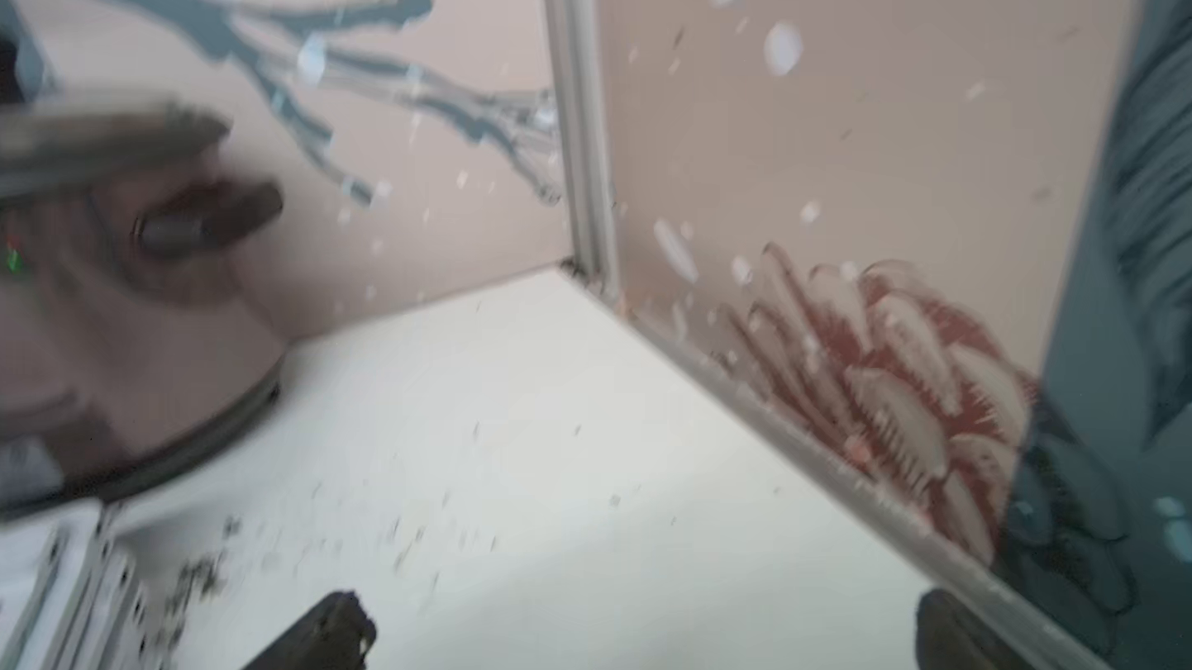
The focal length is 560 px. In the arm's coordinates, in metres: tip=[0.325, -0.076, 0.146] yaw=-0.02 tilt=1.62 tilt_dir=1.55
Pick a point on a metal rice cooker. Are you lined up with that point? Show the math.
Metal rice cooker: pixel (18, 326)
Going straight down, the gripper lands: below the image
Error right in the image ≈ -0.280 m
Error up in the image ≈ 0.154 m
Image right, in the arm's axes = (cos(yaw), sin(yaw)) = (cos(-0.02), sin(-0.02)) = (1.000, -0.020)
Image up, in the arm's axes = (-sin(yaw), cos(yaw)) = (0.020, 1.000)
Move = error right × image right + error up × image up = -0.280 × (1.000, -0.020) + 0.154 × (0.020, 1.000) = (-0.277, 0.160) m
New position = tip + move = (0.325, -0.076) + (-0.277, 0.160) = (0.048, 0.084) m
Distance to move = √((-0.277)² + 0.160²) = 0.320 m
Lined up (within 0.02 m)? 0.320 ≥ 0.02, so no
